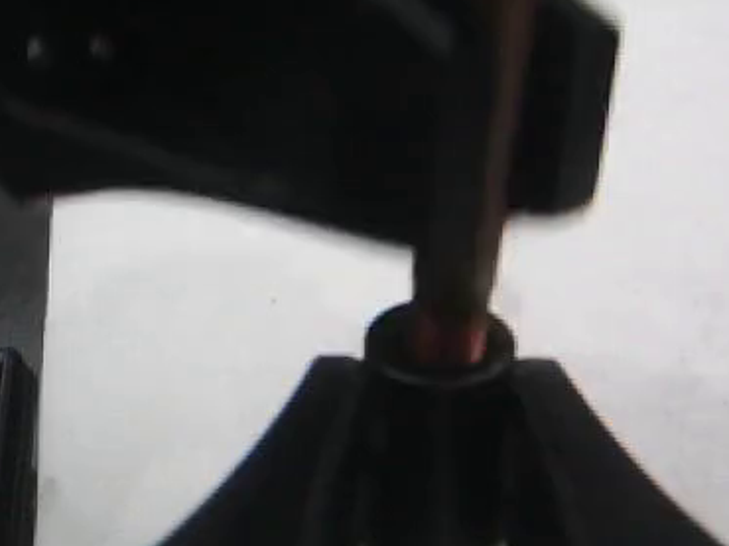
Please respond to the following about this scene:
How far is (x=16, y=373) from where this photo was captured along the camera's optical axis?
485 millimetres

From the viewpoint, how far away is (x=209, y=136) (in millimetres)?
113

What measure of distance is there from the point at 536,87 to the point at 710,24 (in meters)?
0.523

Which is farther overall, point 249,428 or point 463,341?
point 249,428

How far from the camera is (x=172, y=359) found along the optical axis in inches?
18.74

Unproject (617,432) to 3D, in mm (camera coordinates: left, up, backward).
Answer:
(-103, -64, -392)

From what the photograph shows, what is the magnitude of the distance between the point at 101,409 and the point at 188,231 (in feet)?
0.373

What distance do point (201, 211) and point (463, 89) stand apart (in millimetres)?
472

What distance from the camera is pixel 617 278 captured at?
44.6 cm

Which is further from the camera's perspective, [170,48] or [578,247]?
[578,247]

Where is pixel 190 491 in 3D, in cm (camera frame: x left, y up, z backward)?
(7.2, -9.0, -42.3)

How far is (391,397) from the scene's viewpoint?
10.8 cm

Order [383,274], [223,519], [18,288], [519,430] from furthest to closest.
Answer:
[18,288]
[383,274]
[519,430]
[223,519]

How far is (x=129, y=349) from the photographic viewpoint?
19.20 inches

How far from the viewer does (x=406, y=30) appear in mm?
89

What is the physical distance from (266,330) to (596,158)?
0.383 metres

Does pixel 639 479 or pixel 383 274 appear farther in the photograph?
pixel 383 274

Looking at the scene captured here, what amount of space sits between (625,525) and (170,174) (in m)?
0.069

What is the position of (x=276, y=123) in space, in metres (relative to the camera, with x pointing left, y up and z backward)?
(0.010, 0.016, -0.104)

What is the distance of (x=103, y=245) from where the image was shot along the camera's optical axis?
547 mm

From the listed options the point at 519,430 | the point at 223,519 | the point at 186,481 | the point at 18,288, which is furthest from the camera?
the point at 18,288

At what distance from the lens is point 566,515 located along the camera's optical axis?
0.279ft
